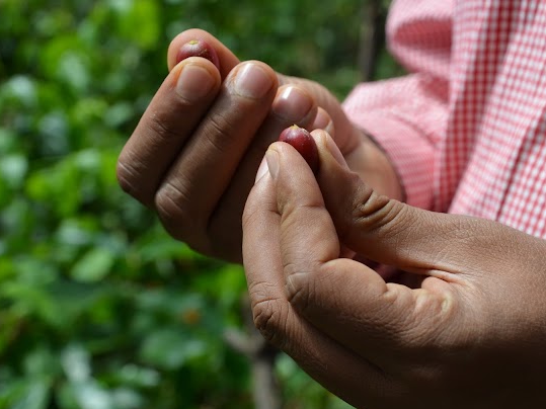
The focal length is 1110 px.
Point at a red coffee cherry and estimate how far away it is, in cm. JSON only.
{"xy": [302, 145], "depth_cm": 32.3}
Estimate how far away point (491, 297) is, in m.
0.30
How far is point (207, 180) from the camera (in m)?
0.39
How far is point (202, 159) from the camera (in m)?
0.38
